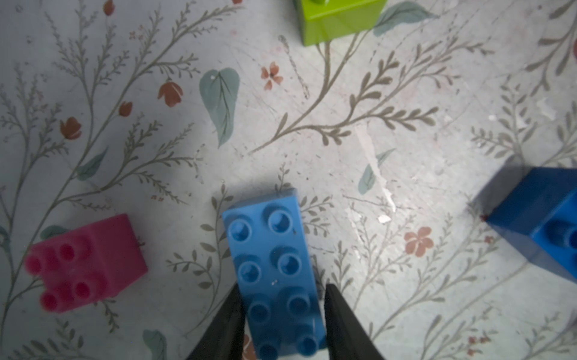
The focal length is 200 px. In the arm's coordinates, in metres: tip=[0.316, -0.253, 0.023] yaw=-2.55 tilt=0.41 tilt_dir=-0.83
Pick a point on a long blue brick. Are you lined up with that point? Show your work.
Long blue brick: pixel (268, 249)
Going straight down, the gripper lands at: (288, 294)
Error right in the picture ≈ -0.007 m
Error up in the picture ≈ 0.025 m
Picture right, in the arm's axes = (cos(yaw), sin(yaw)) = (cos(-2.55), sin(-2.55)) = (-0.830, -0.558)
Picture up, in the arm's axes = (-sin(yaw), cos(yaw)) = (0.558, -0.830)
Move = error right × picture right + error up × picture up = -0.007 × (-0.830, -0.558) + 0.025 × (0.558, -0.830) = (0.020, -0.017) m
Goal = tip + move = (0.316, -0.253) + (0.020, -0.017) = (0.336, -0.270) m
Length of the move = √(0.020² + (-0.017)²) = 0.026 m
Lined up (within 0.02 m)? 0.026 ≥ 0.02, so no
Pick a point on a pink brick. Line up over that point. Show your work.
Pink brick: pixel (83, 265)
Going straight down, the gripper lands at: (288, 294)
Error right in the picture ≈ -0.088 m
Error up in the picture ≈ 0.017 m
Picture right, in the arm's axes = (cos(yaw), sin(yaw)) = (cos(-2.55), sin(-2.55)) = (-0.830, -0.558)
Picture up, in the arm's axes = (-sin(yaw), cos(yaw)) = (0.558, -0.830)
Move = error right × picture right + error up × picture up = -0.088 × (-0.830, -0.558) + 0.017 × (0.558, -0.830) = (0.083, 0.035) m
Goal = tip + move = (0.316, -0.253) + (0.083, 0.035) = (0.399, -0.218) m
Length of the move = √(0.083² + 0.035²) = 0.090 m
Lined up before the move (within 0.02 m)? 0.090 ≥ 0.02, so no
